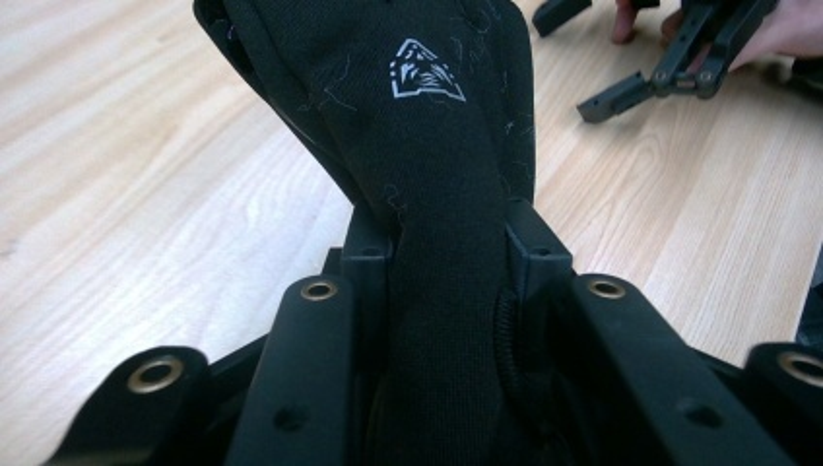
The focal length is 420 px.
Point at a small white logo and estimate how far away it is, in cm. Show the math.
Pixel: (426, 74)
Edge pixels: (390, 68), (449, 70)
Span in the image = sqrt((449 - 390)^2 + (70 - 68)^2) = 59 px
Actual span ≈ 1.3 cm
Depth = focal length * actual span / span in the image = 420 * 1.3 / 59 = 9.3 cm
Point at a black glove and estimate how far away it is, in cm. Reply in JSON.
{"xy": [435, 195], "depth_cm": 8.6}
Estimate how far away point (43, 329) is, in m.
0.20
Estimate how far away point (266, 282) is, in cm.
21.7
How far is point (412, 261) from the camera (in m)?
0.09
